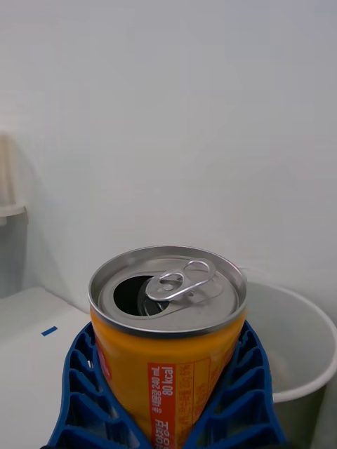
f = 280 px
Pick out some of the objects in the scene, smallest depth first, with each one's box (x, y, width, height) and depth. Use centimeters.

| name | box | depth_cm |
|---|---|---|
| white plastic bin | [247, 281, 90, 167] | 31.2 |
| blue tape piece | [41, 326, 17, 10] | 64.9 |

